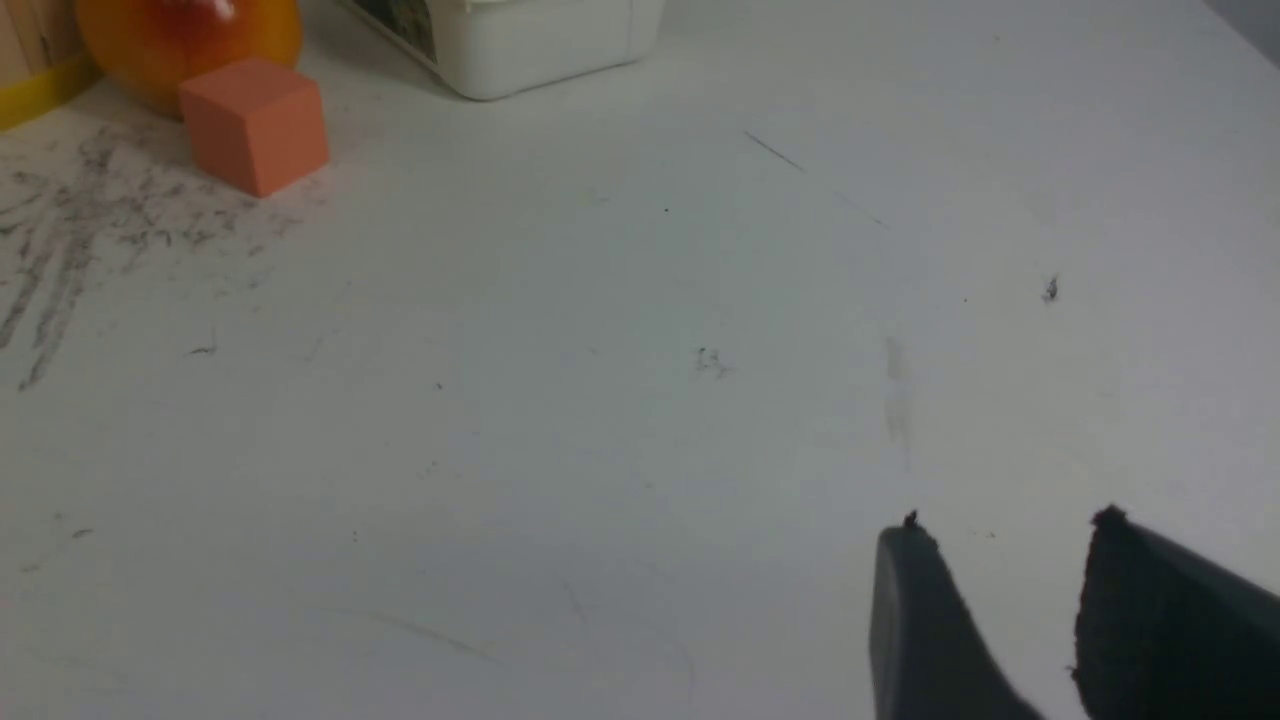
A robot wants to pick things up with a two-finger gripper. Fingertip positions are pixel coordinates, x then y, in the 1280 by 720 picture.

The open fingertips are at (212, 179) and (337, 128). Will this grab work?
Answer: Yes

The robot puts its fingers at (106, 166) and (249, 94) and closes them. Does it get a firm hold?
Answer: No

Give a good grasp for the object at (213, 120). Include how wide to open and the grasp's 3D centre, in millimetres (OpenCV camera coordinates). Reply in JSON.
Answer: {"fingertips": [[191, 180], [327, 116]], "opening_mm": 68, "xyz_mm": [-162, -94, 373]}

